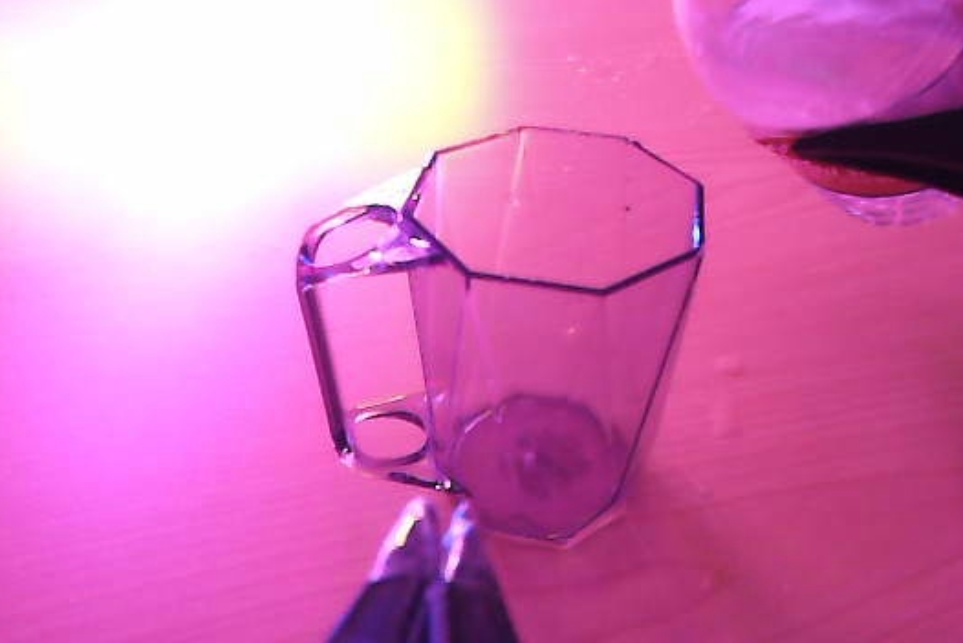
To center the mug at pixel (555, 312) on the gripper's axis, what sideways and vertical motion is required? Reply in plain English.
Go 15 millimeters right and 33 millimeters down.
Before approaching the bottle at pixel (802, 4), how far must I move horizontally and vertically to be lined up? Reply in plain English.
Shift it 73 millimeters right and 26 millimeters up.
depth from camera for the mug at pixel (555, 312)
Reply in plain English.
188 millimeters from the camera.
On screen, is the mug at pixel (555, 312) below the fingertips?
No.
